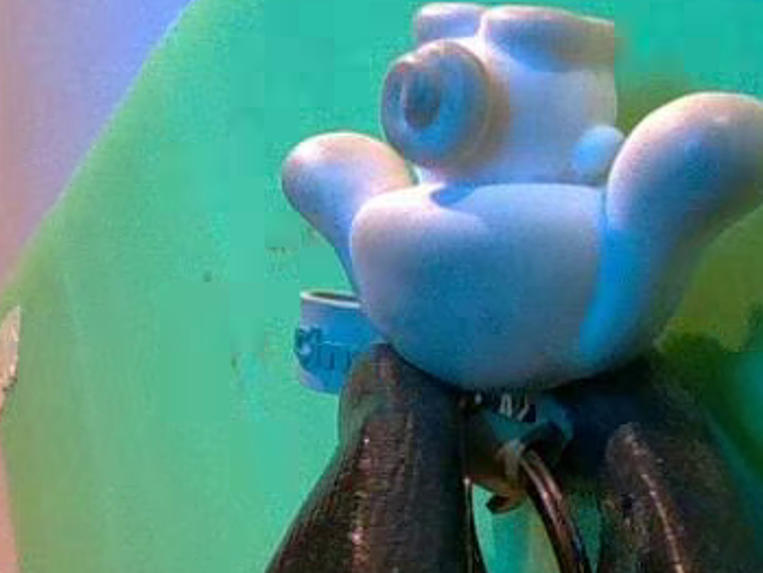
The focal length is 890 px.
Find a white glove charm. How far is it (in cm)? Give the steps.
Location: (506, 241)
Edges: (390, 69), (677, 305)
Size in the image = √((677 - 390)² + (305 - 69)²) = 372 px
True size ≈ 3.6 cm
Depth = focal length · true size / size in the image = 890 · 3.6 / 372 = 8.6 cm
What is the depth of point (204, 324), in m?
0.199
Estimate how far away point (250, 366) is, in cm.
18.3
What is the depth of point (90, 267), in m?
0.264
